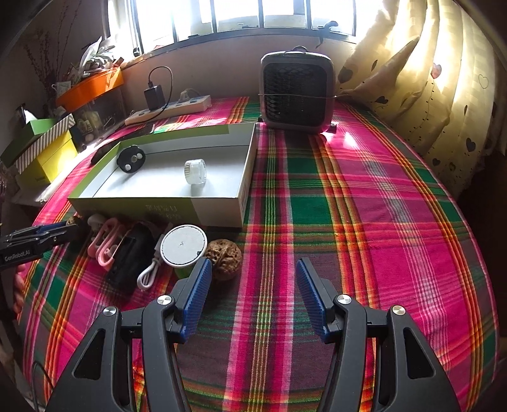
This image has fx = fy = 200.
If this photo is mirrored horizontally, which side of the white-lidded green jar at (183,244) will the heater at (296,95) be on, left or right?
Left.
If you read the photo like a line of Hebrew text, does the black disc at (131,158) come before or after the middle?
After.
To centre the black block at (130,257) in the shot, which way should the camera pan, right or left?
Left.
If I drag the small white jar at (195,171) straight away from the heater at (296,95), which way does it move in the image, right or left?
Left.
